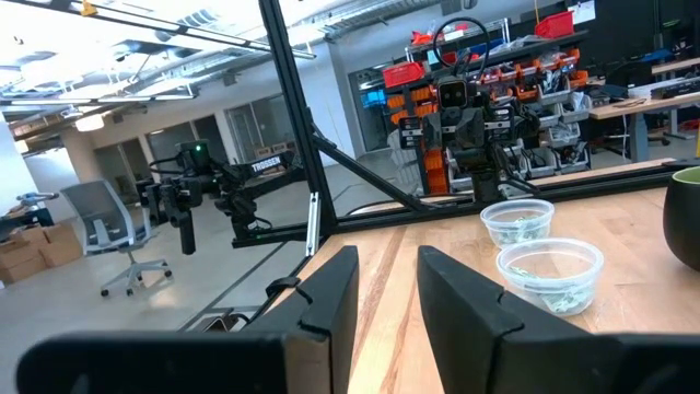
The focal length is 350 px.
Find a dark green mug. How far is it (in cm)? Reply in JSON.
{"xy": [681, 206], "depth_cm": 36.7}
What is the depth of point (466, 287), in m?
0.08
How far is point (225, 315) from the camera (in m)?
0.49
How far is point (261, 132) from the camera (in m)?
5.67
